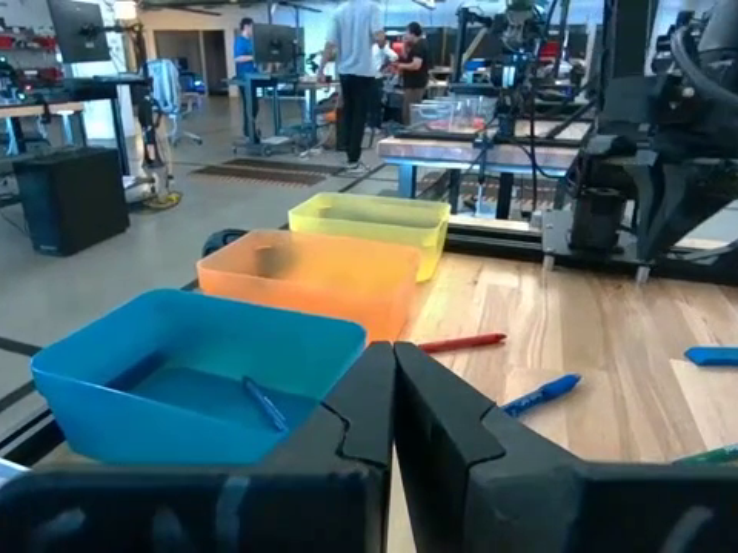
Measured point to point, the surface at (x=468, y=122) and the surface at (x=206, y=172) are 379 cm apart.
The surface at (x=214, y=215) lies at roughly 384 cm from the camera.
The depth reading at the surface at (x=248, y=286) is 42 cm.
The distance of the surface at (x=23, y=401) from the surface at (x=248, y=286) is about 180 cm.
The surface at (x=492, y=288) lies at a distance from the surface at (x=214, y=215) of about 357 cm.
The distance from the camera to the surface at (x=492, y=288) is 57 cm.
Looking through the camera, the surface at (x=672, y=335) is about 48 cm away.
